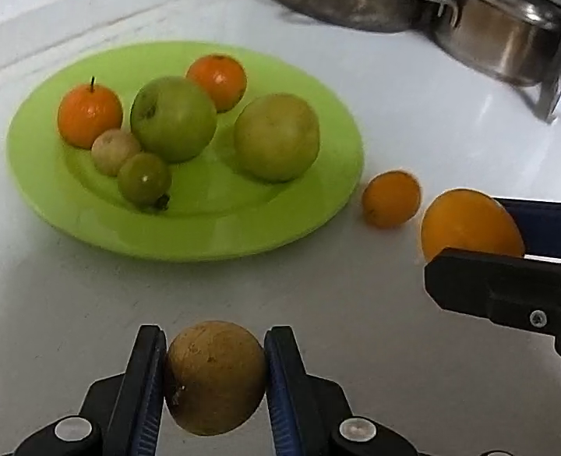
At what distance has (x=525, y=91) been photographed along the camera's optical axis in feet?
1.531

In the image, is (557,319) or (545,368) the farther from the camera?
(545,368)

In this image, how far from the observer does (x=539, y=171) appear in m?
0.357

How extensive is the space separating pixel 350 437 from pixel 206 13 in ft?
1.523

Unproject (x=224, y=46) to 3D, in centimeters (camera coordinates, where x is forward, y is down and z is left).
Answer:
(36.0, -14.4, 4.2)

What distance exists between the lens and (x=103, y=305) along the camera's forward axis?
21.1 centimetres

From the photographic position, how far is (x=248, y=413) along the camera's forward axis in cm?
10.8

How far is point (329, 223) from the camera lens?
27.2 centimetres

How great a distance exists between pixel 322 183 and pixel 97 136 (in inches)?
5.27

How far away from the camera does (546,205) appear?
5.70 inches

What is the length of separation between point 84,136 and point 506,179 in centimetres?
29.8

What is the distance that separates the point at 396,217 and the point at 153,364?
0.191 metres

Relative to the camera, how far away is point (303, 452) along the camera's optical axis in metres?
0.078

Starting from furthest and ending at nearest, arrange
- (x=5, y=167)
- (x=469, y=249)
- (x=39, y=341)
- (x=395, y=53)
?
(x=395, y=53) → (x=5, y=167) → (x=39, y=341) → (x=469, y=249)

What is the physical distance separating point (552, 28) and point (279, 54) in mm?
289

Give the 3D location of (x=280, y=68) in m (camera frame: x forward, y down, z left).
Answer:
(0.349, -0.120, -0.002)

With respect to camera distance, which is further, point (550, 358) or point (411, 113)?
point (411, 113)

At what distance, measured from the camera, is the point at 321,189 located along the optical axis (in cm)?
26.6

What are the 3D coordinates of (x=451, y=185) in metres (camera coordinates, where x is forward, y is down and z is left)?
(0.318, -0.028, -0.120)

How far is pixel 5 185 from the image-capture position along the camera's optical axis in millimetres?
250

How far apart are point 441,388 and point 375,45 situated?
0.365 meters

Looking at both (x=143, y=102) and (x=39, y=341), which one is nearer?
(x=39, y=341)

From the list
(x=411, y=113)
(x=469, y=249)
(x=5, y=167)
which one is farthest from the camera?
(x=411, y=113)
